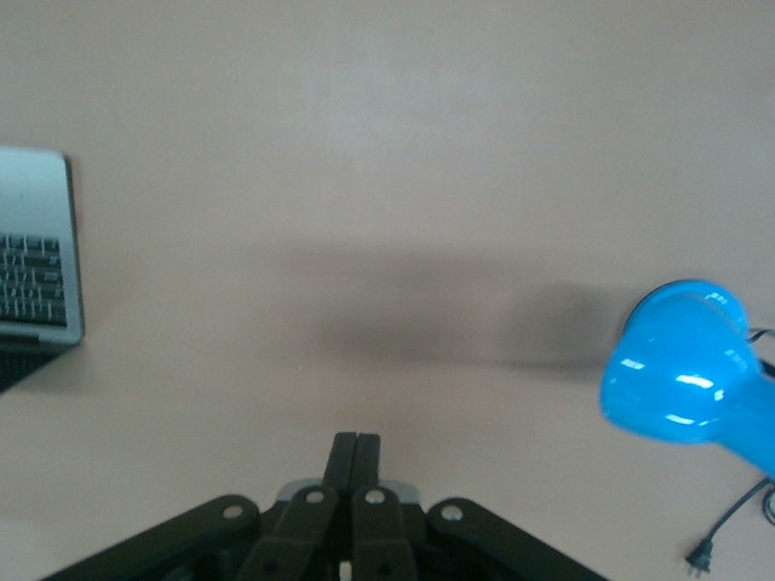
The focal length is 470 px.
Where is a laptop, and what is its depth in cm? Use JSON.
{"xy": [41, 311], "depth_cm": 52.8}
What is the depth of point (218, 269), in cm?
52.3
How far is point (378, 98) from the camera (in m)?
0.48
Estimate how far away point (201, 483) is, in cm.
59.6
